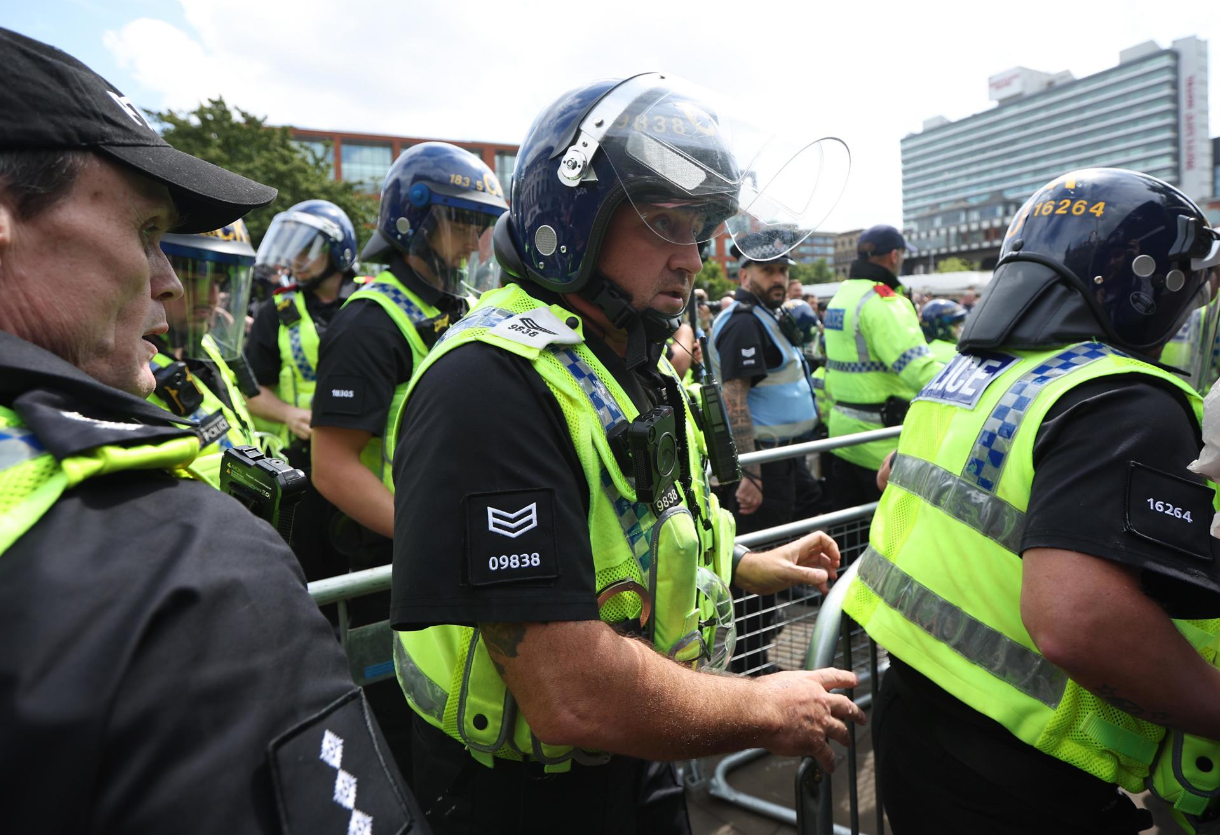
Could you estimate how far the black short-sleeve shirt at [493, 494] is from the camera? The depth is 86.1 centimeters.
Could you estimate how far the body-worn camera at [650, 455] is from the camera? The depth is 95.3 centimeters.
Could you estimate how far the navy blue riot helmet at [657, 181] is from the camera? The depth is 103.9 centimeters.
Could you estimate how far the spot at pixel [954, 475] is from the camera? The depth is 116.9 centimeters.
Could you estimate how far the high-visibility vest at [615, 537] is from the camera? The depth is 96.4 centimeters.
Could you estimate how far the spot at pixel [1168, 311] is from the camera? The depth is 121.6 centimeters.
